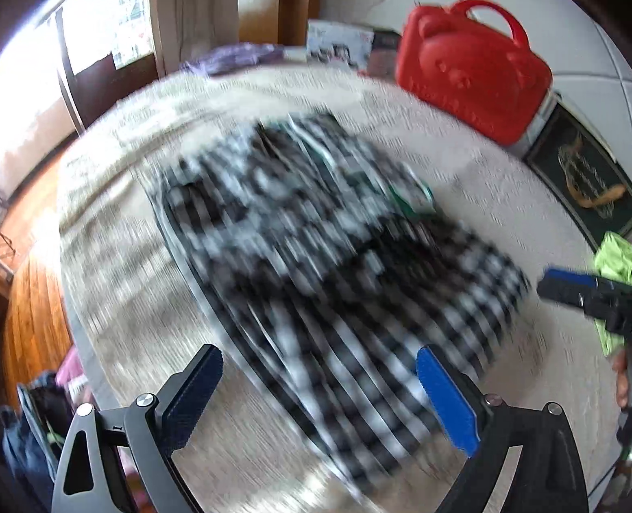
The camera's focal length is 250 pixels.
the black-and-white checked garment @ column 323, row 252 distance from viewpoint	0.156 m
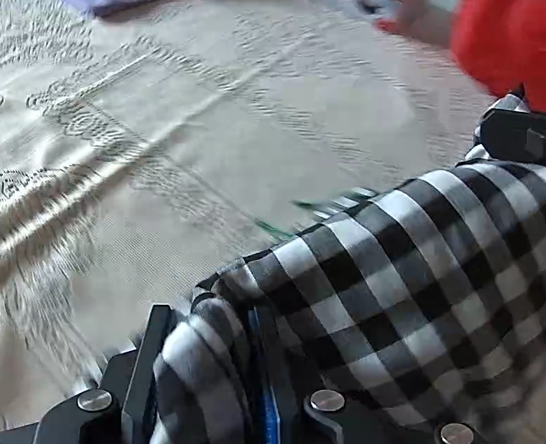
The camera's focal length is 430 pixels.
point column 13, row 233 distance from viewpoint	0.283 m
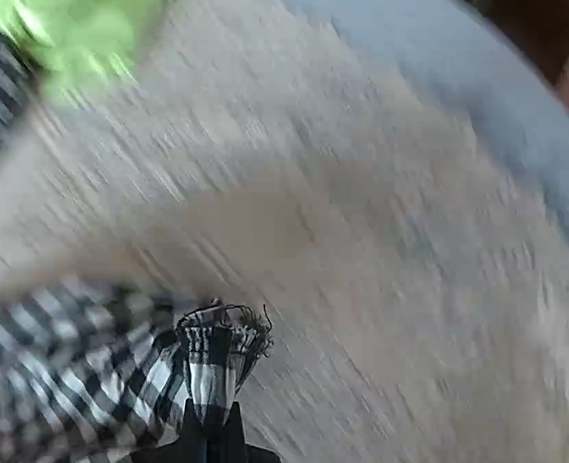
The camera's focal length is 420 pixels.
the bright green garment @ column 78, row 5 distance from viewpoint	0.317 m
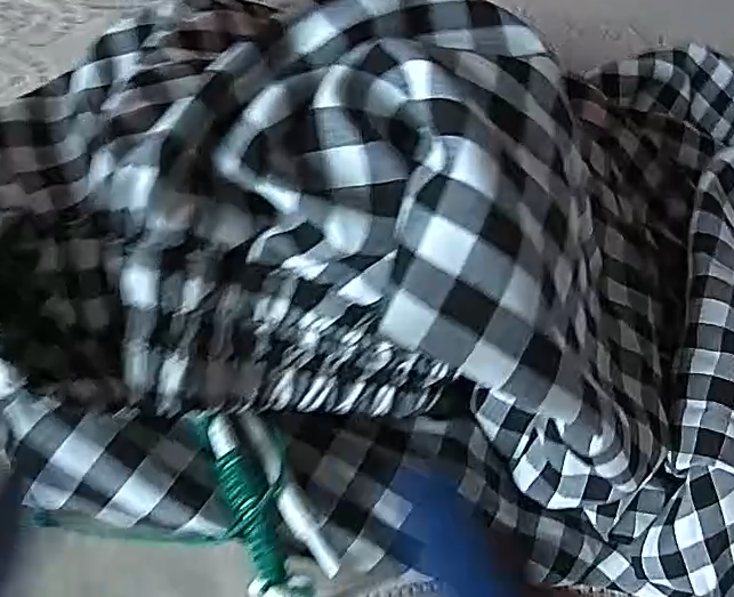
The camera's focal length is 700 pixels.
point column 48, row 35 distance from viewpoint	0.237 m
